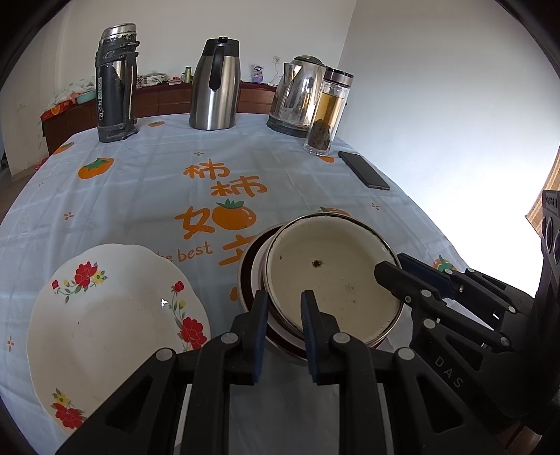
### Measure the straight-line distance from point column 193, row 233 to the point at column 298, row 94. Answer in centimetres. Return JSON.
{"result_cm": 49.1}

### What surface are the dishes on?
a table with a printed grey-blue cloth

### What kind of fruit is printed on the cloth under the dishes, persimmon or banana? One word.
Persimmon

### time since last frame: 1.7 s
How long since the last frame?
1.7 s

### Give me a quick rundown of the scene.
A black gripper is at a round, cream-coloured piece of dishware with a dark rim, tilted up on a table. A white floral plate sits to the left, and steel flasks and jugs plus a clear jar stand towards the back. A flat black device lies near the table's right edge.

